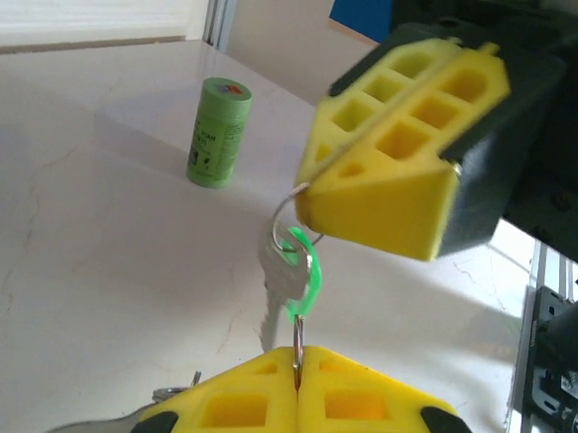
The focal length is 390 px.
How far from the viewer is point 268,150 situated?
534mm

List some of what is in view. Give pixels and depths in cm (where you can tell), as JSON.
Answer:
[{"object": "table", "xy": [94, 263], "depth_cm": 31.3}, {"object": "keyring", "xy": [297, 333]}]

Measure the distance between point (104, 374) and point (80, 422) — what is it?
31 mm

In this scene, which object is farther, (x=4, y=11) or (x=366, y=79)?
(x=4, y=11)

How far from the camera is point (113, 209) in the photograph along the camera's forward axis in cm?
36.4

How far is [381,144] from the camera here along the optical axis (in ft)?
0.33

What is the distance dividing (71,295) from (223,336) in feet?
0.38

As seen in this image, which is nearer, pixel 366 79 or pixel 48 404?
pixel 366 79

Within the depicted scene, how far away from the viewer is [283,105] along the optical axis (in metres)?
0.66

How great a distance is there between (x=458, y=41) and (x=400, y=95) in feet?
0.08

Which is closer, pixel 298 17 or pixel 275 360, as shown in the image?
pixel 275 360

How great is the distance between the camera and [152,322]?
29.0cm

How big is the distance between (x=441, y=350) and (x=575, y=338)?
13.4 centimetres

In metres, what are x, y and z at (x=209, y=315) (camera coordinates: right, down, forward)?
(-0.063, 0.079, 0.310)

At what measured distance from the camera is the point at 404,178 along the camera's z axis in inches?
3.61

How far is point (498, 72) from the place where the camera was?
98mm

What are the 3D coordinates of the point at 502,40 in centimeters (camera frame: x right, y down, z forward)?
(5.7, -4.7, 10.4)

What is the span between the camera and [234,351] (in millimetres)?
293
